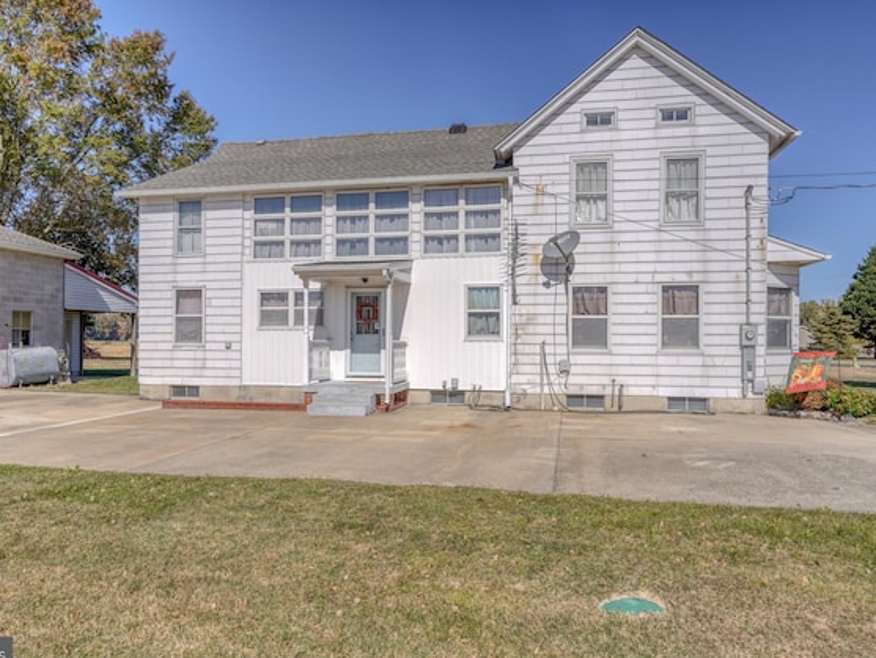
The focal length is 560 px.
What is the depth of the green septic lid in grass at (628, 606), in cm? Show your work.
Opposite edges: (601, 605), (663, 610)
Real span ≈ 37.1 cm
Span in the image = √((663 - 601)² + (610 - 605)²) = 62 px
Distance = focal length × real span / span in the image = 560 × 37.1 / 62 = 335.1 cm
